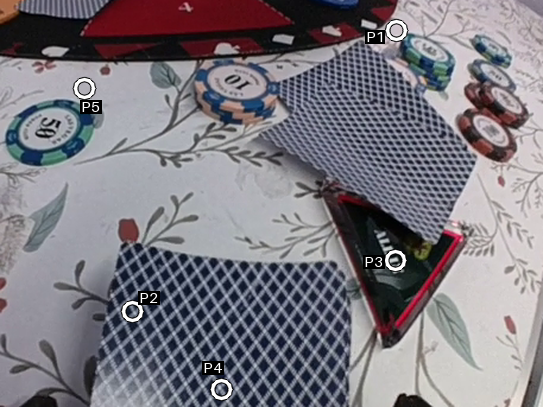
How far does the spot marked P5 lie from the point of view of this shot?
Approximately 0.176 meters

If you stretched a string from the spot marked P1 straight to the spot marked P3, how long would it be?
Approximately 0.218 meters

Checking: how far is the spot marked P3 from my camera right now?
Approximately 0.145 meters

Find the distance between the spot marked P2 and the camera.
Approximately 0.090 meters

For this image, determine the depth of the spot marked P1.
Approximately 0.289 meters

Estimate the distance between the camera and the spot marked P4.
Approximately 0.084 meters

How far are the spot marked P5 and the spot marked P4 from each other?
Approximately 0.156 meters

